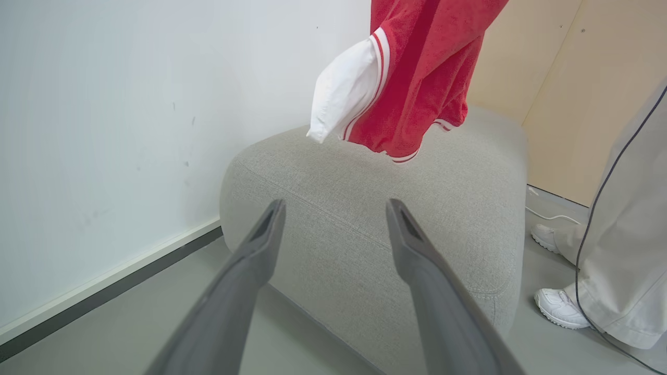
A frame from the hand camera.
Operator: To set a cup at the far left of the pair in the image, next to which object should it go, the clothing or the white shoe?
Robot: the clothing
Operator: Supposing the image were spun a quarter turn four times, would the clothing lie to the right or left of the white shoe?
Robot: left
Operator: If a sonar at the camera pinged, whose echo would come back last, the clothing or the white shoe?
Robot: the white shoe
